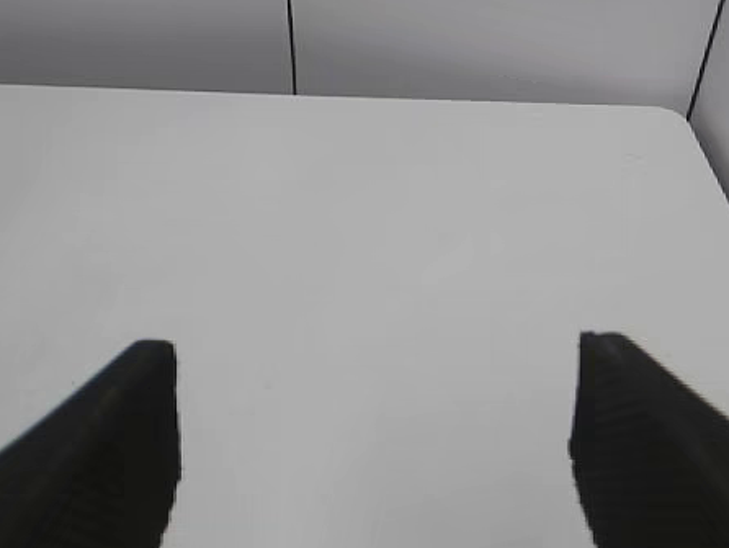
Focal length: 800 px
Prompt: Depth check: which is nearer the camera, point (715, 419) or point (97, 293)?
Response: point (715, 419)

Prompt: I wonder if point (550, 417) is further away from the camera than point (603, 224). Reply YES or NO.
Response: NO.

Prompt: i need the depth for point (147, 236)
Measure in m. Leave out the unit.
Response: 0.595

